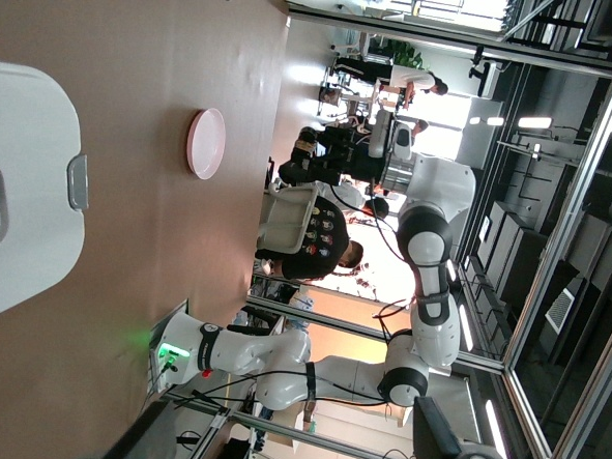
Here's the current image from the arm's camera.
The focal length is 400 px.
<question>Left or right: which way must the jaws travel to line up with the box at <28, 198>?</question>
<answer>Left</answer>
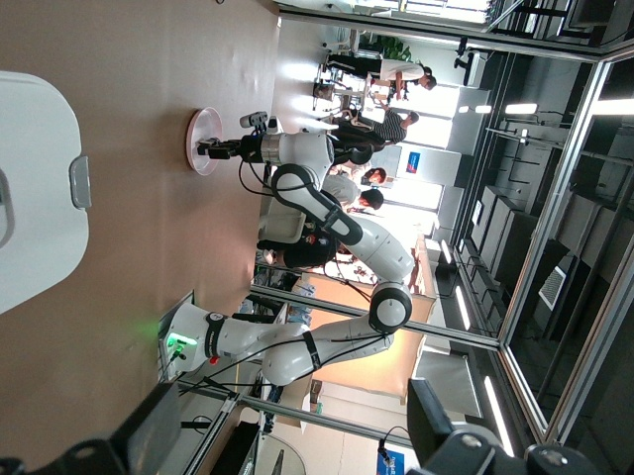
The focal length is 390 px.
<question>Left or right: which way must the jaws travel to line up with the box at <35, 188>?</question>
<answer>Left</answer>
